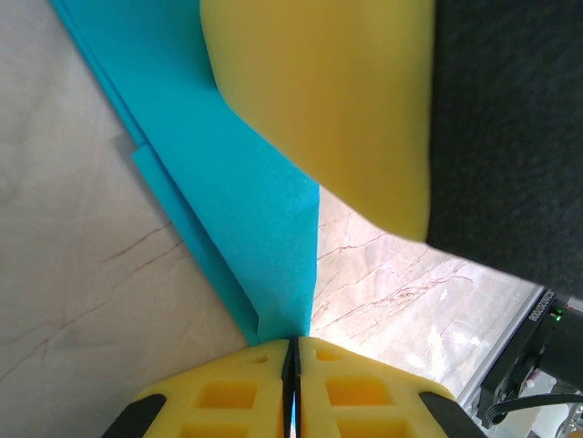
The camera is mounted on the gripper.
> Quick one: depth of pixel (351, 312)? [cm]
roughly 10.9 cm
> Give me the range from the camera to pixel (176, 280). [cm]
roughly 6.5 cm
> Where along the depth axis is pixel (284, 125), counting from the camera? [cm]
roughly 4.2 cm
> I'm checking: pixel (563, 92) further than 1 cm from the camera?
yes
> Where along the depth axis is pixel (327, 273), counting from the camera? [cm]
roughly 9.5 cm
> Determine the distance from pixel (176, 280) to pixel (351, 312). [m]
roughly 0.062 m
